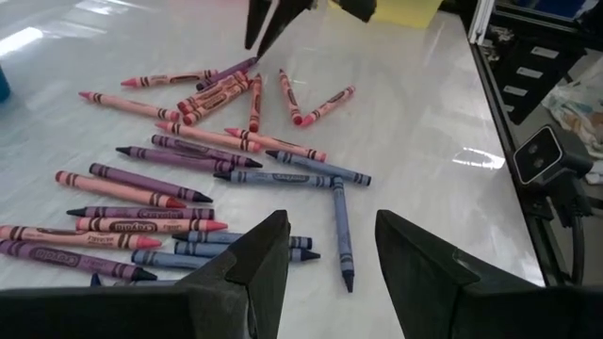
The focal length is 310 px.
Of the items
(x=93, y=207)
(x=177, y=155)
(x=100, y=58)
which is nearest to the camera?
(x=93, y=207)

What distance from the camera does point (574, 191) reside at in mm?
234

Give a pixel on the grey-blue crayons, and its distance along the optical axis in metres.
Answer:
[341,221], 0.221 metres

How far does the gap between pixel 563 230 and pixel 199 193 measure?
11.37 inches

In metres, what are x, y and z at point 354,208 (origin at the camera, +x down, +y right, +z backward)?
(0.028, 0.040, -0.239)

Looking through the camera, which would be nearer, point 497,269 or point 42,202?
point 497,269

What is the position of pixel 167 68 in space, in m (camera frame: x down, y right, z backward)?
(-0.114, -0.148, -0.330)

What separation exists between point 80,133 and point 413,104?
1.080ft

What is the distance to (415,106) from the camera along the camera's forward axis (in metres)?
0.348

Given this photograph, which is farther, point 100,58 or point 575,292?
point 100,58

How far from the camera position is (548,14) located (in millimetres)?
577

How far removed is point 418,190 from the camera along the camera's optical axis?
26.3 cm

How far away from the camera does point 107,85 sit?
0.294 metres

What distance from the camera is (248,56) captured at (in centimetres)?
37.4

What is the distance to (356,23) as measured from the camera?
0.485 m

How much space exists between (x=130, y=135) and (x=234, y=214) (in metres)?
0.121

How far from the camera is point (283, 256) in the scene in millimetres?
92

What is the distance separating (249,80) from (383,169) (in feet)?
0.558
